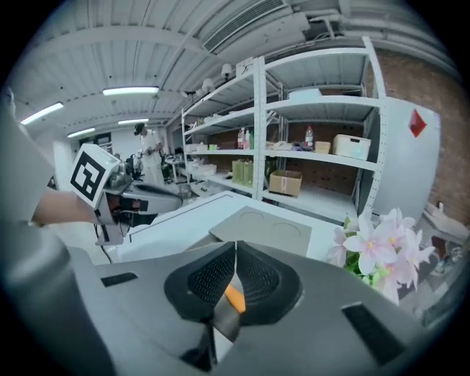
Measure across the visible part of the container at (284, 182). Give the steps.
Physical size ≈ 28.1 cm
Edge pixels: (269, 179), (301, 185)
Size in the image = √((301 - 269)² + (185 - 179)²) = 33 px
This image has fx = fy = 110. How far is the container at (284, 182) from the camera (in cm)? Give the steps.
Distance = focal length · physical size / size in the image = 110 · 28.1 / 33 = 93.7 cm
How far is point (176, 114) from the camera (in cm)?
370.4
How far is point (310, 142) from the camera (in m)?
0.80
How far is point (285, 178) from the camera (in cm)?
93.1
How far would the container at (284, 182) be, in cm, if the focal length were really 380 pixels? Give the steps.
Distance = focal length · physical size / size in the image = 380 · 28.1 / 33 = 323.6 cm
